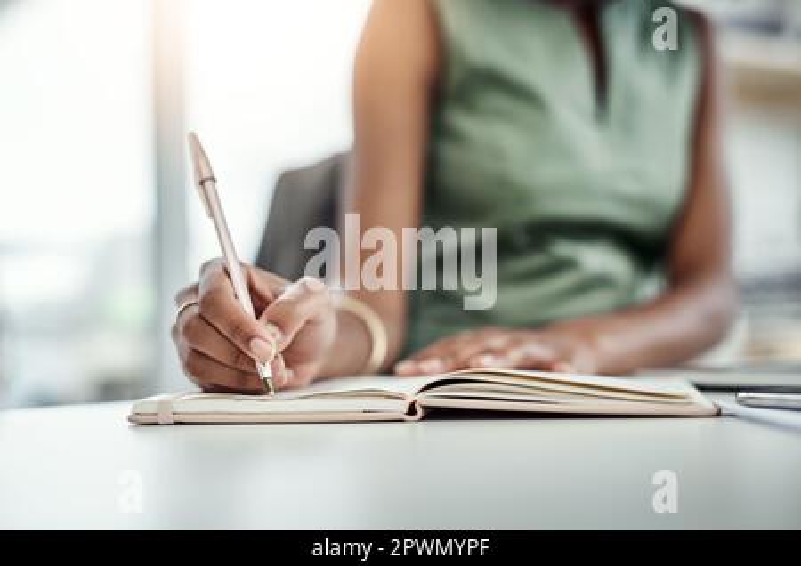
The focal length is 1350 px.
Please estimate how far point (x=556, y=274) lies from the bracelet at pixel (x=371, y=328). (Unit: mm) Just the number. 197
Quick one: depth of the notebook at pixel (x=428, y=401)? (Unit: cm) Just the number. 60.8
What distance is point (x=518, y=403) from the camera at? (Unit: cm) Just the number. 60.6
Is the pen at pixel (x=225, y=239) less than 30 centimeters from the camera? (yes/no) No.
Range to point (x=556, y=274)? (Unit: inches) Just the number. 39.8
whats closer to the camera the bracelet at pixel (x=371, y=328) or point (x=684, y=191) bracelet at pixel (x=371, y=328)
